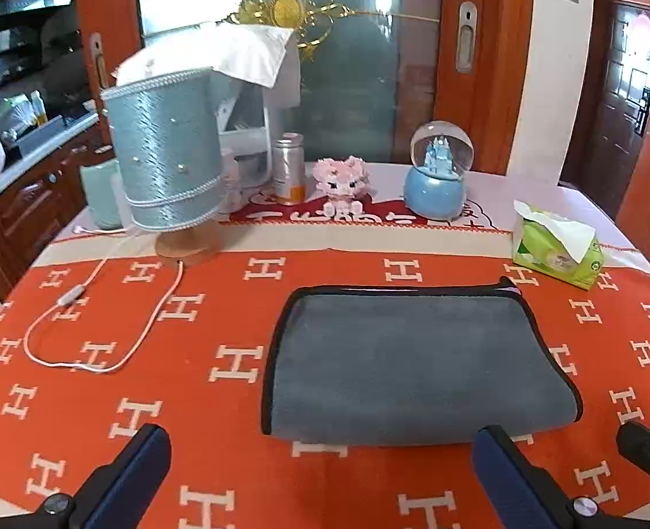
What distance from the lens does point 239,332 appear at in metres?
0.364

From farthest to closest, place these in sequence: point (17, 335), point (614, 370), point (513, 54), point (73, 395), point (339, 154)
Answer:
point (339, 154)
point (513, 54)
point (17, 335)
point (614, 370)
point (73, 395)

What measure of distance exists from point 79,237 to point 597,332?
828 mm

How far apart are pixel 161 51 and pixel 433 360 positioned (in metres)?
0.622

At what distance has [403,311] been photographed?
0.374 meters

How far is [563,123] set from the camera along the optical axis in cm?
65.5

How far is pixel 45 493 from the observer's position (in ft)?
0.663

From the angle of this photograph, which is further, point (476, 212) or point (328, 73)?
point (328, 73)

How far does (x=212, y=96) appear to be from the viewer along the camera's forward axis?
1.240 ft

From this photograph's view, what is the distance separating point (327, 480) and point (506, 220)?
522 millimetres

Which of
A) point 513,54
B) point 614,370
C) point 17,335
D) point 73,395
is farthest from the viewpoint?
point 513,54

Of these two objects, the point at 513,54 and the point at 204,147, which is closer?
the point at 204,147

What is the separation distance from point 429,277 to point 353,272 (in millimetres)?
97

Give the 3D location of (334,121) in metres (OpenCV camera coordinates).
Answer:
(0.022, -0.322, 0.760)

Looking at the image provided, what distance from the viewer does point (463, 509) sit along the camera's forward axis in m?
0.216

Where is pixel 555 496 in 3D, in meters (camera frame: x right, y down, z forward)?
(0.058, 0.053, 0.061)

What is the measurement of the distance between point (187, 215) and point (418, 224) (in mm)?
335

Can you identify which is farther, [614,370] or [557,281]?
[557,281]

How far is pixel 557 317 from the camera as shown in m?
0.386

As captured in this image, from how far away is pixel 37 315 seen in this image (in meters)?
0.385

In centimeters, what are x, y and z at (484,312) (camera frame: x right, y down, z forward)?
(17.9, 4.8, 37.3)

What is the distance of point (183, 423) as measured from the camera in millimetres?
277

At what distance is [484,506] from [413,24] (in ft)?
2.577
